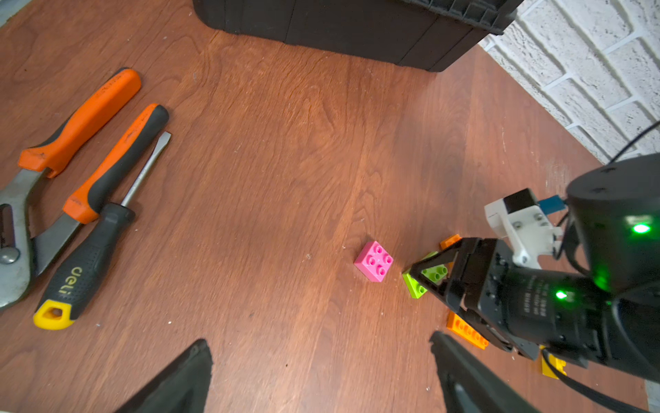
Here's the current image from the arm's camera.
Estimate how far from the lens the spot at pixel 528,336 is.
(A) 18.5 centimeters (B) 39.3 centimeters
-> A
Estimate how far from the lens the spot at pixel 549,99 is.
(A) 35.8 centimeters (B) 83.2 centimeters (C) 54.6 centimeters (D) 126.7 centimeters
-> C
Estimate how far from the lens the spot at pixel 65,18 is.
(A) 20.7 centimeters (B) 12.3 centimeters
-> A
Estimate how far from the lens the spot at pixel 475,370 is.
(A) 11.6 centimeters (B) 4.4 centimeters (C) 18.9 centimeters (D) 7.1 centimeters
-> D
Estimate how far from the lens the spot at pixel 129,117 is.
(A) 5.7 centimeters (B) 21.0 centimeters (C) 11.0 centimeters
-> B
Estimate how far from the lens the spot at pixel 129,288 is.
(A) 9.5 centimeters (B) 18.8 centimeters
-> B
